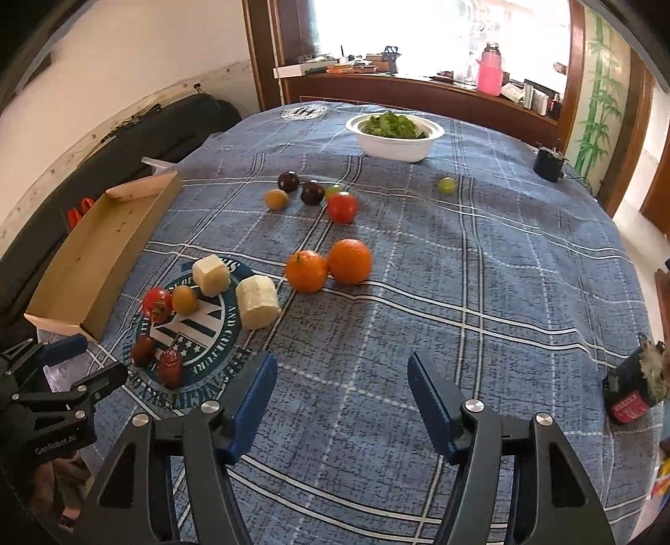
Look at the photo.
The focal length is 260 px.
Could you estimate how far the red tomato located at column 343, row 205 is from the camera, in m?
About 0.249 m.

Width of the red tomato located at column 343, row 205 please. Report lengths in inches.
The red tomato located at column 343, row 205: about 1.2 in.

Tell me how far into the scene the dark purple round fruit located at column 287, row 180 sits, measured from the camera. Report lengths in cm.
The depth is 30.3 cm.

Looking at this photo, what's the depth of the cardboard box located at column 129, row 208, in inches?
Its depth is about 13.1 in.

